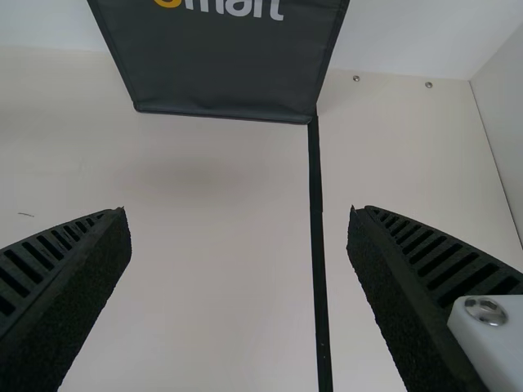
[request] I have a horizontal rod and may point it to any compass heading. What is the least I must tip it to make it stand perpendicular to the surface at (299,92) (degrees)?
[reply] 1
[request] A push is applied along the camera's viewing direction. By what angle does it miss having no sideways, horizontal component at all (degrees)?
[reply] 25
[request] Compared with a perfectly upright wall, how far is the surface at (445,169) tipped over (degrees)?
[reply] 90
